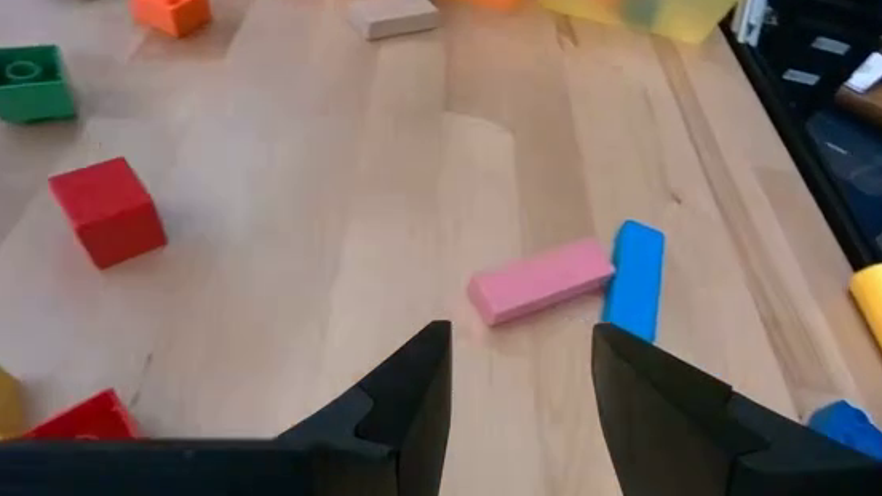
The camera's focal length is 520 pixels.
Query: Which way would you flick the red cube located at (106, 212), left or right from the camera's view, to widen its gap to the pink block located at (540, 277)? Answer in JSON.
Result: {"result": "left"}
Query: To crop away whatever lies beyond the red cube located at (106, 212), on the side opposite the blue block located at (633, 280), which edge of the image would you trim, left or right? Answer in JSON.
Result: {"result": "left"}
